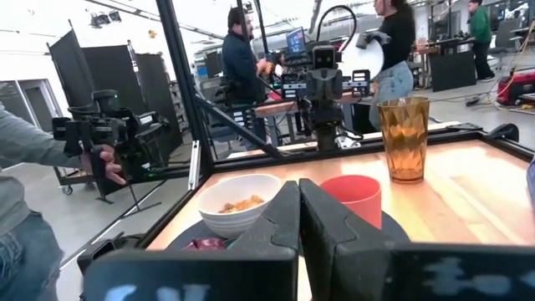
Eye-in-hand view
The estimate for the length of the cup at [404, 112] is 165 mm.
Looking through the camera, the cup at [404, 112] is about 477 mm away.
